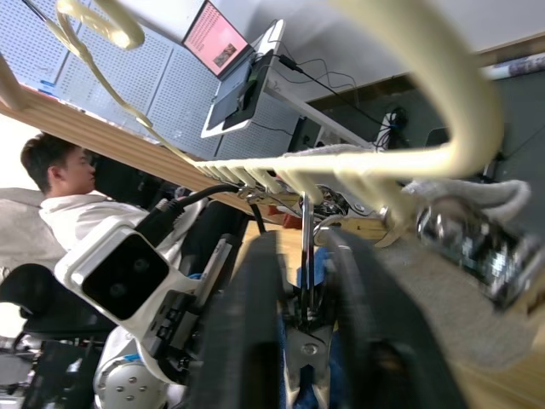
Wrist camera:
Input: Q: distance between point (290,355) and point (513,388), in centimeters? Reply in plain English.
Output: Close to 31.3cm.
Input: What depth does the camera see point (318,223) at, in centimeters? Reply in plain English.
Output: 12.9cm, roughly.
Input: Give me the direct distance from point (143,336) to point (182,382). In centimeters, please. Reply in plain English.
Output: They're about 3.6cm apart.
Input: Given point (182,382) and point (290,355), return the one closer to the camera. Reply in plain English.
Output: point (290,355)
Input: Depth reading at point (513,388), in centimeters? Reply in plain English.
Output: It's 29.1cm away.
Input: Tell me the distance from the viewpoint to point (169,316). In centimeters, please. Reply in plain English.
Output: The depth is 19.1cm.
